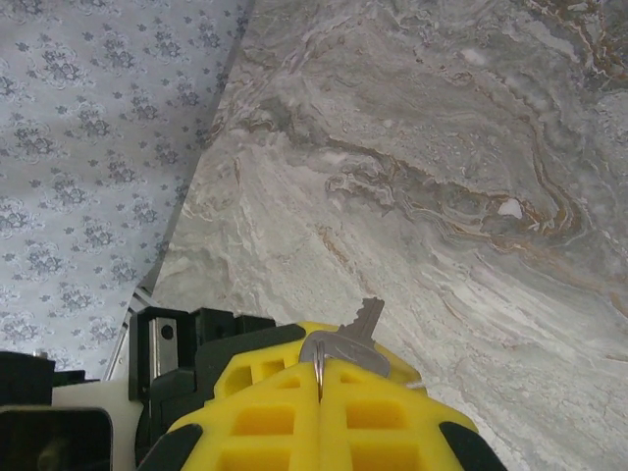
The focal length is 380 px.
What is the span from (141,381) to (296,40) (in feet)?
1.916

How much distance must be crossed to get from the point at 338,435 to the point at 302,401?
0.012 meters

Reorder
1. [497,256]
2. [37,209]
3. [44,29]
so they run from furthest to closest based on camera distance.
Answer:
1. [37,209]
2. [44,29]
3. [497,256]

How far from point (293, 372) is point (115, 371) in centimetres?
76.3

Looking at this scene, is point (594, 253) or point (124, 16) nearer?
point (594, 253)

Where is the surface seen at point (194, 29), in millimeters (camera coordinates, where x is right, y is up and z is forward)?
(-217, 371, 685)

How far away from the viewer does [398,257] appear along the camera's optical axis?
42.0cm

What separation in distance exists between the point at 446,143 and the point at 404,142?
5.1cm

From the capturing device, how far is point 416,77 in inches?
17.91

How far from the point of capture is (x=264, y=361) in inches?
4.78

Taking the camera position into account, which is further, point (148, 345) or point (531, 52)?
point (531, 52)

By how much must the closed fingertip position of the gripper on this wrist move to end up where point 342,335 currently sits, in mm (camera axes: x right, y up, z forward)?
(8, 4, 26)

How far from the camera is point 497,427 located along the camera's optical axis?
0.332 m

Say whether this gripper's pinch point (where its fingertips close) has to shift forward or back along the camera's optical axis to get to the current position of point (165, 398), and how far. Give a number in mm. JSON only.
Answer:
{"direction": "forward", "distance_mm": 36}

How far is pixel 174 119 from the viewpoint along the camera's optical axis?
700mm

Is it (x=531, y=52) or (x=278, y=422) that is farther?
(x=531, y=52)

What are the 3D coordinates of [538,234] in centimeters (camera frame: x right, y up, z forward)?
(20.2, 0.2, 34.4)

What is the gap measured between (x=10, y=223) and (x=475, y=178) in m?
0.634

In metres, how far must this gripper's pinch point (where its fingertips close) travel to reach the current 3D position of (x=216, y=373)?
0.047

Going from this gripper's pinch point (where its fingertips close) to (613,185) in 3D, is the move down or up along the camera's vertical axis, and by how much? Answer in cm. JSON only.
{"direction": "up", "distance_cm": 7.7}

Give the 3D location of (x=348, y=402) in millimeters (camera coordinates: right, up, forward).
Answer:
(6, -31, 71)

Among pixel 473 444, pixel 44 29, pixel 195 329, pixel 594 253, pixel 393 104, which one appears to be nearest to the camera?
pixel 473 444

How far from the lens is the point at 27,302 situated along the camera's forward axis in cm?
60.0

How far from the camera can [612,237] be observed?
311mm

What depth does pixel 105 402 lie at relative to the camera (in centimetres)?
13.2

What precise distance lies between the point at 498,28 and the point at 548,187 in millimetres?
188

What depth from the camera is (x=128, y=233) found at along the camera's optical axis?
0.691m
